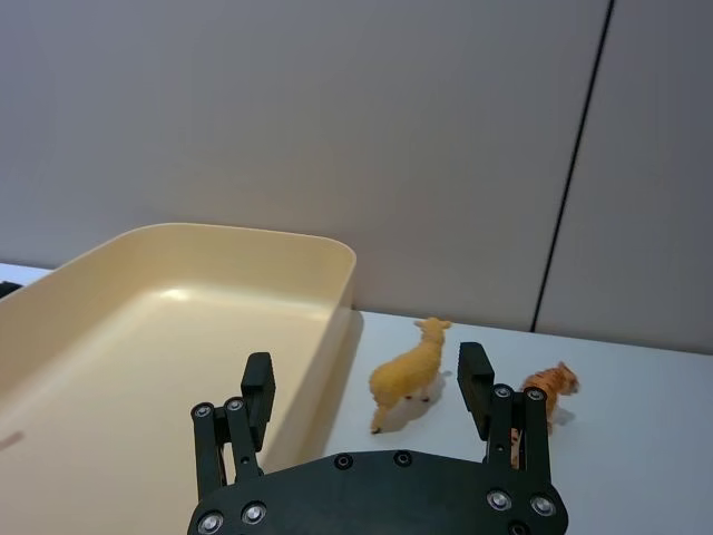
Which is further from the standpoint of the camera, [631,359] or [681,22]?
[631,359]

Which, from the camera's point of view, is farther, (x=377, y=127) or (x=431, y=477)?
(x=377, y=127)

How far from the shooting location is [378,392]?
30.7 centimetres

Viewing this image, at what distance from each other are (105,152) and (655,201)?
53.7 cm

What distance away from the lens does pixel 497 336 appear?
0.445 metres

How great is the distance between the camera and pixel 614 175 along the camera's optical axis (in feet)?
1.259

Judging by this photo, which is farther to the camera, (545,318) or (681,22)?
(545,318)

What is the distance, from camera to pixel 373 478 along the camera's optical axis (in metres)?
0.109

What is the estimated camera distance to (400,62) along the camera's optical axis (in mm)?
374

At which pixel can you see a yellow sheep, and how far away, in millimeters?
(407, 373), 322 millimeters

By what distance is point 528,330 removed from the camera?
46.0cm

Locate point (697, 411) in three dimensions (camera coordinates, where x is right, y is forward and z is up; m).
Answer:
(0.290, 0.371, -0.124)

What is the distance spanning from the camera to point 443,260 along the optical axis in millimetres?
444

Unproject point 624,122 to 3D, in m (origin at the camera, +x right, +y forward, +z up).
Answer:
(0.224, 0.365, 0.123)

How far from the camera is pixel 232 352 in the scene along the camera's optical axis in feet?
1.327

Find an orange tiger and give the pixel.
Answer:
(546,390)

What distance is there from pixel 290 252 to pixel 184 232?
115 millimetres

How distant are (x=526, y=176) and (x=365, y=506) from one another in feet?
1.179

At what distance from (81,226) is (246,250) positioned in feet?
0.687
